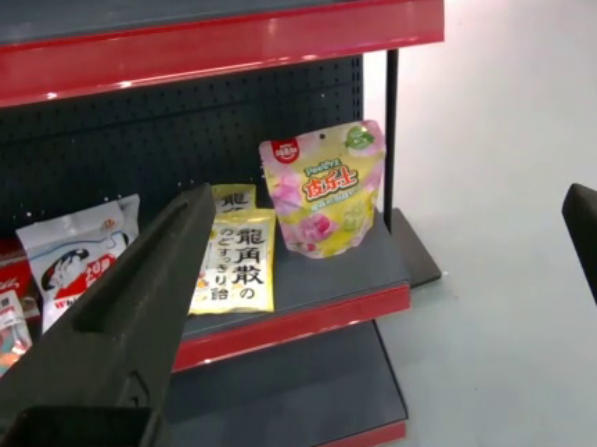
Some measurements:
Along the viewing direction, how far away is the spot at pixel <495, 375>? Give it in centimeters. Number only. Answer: 108.1
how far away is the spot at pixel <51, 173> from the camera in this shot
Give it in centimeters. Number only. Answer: 78.7
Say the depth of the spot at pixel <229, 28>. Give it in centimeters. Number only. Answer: 35.1
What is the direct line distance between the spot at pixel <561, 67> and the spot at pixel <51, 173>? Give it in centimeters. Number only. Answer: 208.0
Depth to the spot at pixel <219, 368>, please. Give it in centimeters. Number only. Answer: 105.5
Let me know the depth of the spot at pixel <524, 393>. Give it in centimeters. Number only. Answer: 105.0
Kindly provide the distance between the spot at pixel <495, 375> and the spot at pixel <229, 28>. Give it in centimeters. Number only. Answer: 104.6
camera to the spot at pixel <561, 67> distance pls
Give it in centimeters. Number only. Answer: 195.8
